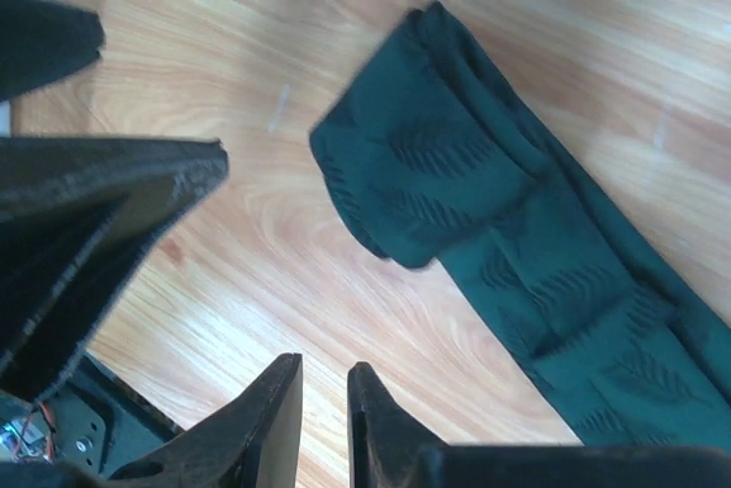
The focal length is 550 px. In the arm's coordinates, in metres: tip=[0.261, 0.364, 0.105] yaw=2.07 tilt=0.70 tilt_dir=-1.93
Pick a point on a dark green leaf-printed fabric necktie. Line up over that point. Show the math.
Dark green leaf-printed fabric necktie: pixel (459, 186)
Where the gripper would land: (436, 276)
Error right in the image ≈ 0.020 m
Error up in the image ≈ 0.044 m
Image right, in the arm's axes = (cos(yaw), sin(yaw)) = (cos(2.07), sin(2.07)) = (-0.479, 0.878)
Image up, in the arm's axes = (-sin(yaw), cos(yaw)) = (-0.878, -0.479)
Move = error right × image right + error up × image up = 0.020 × (-0.479, 0.878) + 0.044 × (-0.878, -0.479) = (-0.048, -0.004) m
New position = tip + move = (0.261, 0.364) + (-0.048, -0.004) = (0.213, 0.360) m
Distance to move = √((-0.048)² + (-0.004)²) = 0.048 m
Lined up before the move (within 0.02 m)? 0.048 ≥ 0.02, so no
